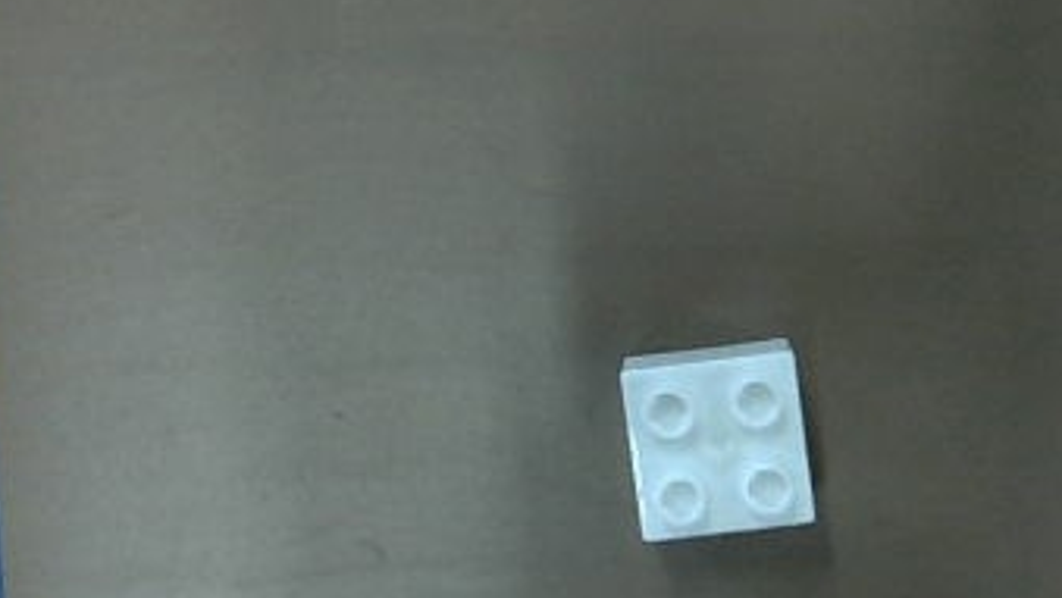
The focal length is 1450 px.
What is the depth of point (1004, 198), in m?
0.28
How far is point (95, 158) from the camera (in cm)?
28.0
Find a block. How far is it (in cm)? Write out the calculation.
Location: (712, 414)
Endpoints: (706, 348), (729, 534)
Span in the image = √((729 − 706)² + (534 − 348)²) = 187 px
True span ≈ 3.4 cm
Depth = focal length × true span ÷ span in the image = 1450 × 3.4 ÷ 187 = 26.4 cm
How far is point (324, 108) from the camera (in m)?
0.28
